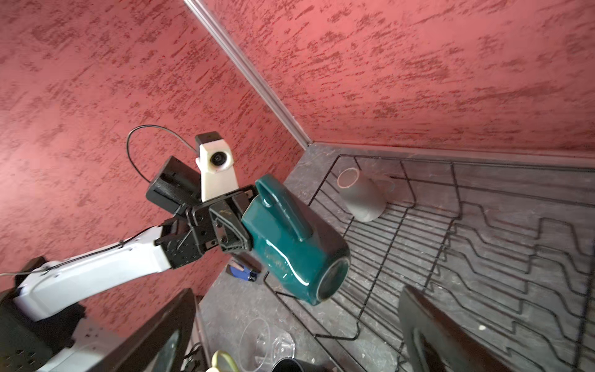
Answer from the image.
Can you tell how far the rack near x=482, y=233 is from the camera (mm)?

352

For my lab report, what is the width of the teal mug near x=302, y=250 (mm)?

70

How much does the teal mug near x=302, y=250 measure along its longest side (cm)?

12.4

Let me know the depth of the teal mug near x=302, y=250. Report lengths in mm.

191

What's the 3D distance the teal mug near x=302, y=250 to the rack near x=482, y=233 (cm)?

35.0

